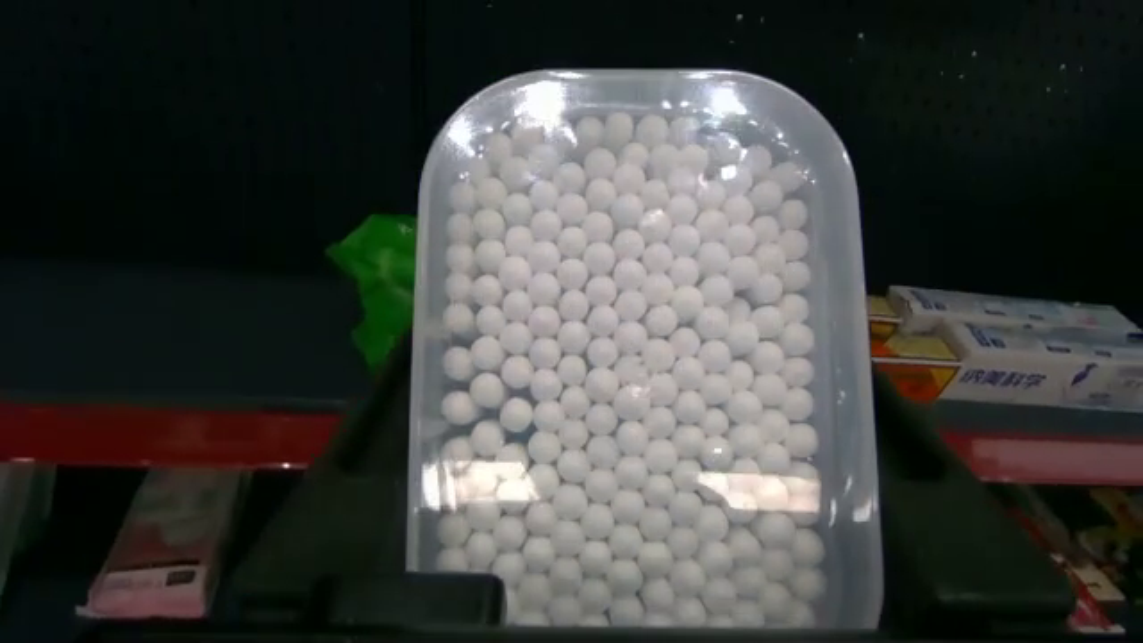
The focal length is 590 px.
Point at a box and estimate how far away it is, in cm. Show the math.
Position in the image: (1049, 367)
Edge pixels: (1039, 404), (1043, 329)
Size in the image = √((1043 - 1039)² + (404 - 329)²) = 75 px
True size ≈ 6.0 cm
Distance = focal length × true size / size in the image = 590 × 6.0 / 75 = 47.2 cm
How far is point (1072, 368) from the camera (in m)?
0.452
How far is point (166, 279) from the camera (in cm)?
46.4
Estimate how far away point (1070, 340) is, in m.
0.462
